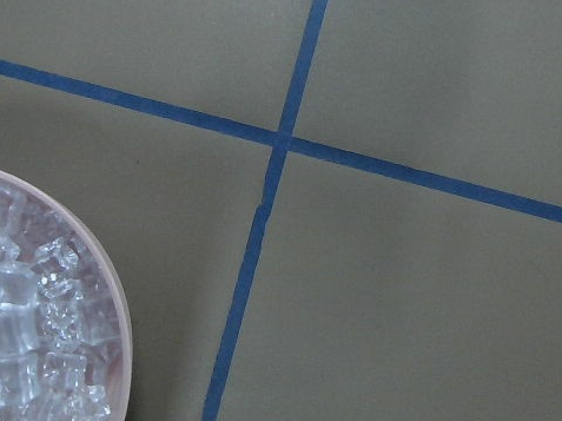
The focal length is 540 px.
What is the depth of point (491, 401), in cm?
34.8
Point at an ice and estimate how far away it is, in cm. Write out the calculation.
Pixel: (10, 287)
Endpoints: (10, 268), (10, 308)
Apparent span = 308 - 268 = 40 px
Physical span ≈ 2.3 cm
Depth = focal length * physical span / apparent span = 540 * 2.3 / 40 = 31.1 cm
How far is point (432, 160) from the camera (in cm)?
36.1
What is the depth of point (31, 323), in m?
0.303
